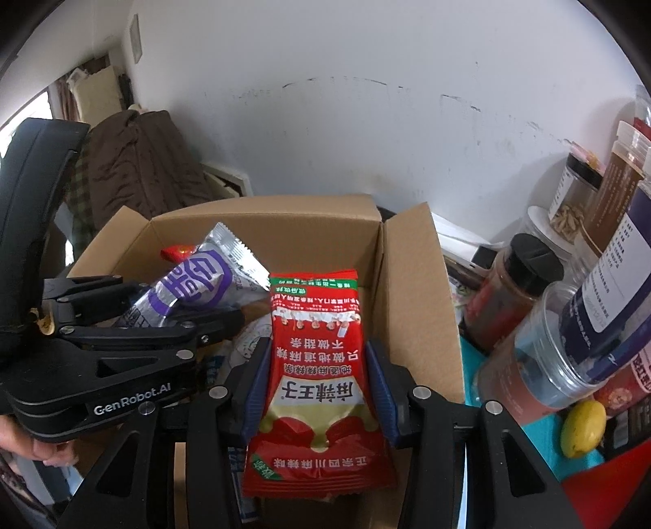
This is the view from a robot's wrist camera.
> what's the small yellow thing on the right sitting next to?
some plastic jars
> Which is the closer of the two, pixel 505,351 or pixel 258,349?
Pixel 258,349
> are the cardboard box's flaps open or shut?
the flaps are open.
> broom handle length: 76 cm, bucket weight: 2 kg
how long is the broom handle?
the broom handle is 76 cm long.
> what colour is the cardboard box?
the cardboard box is brown.
> At what distance from the camera does pixel 250,116 appear?
49.9 centimeters
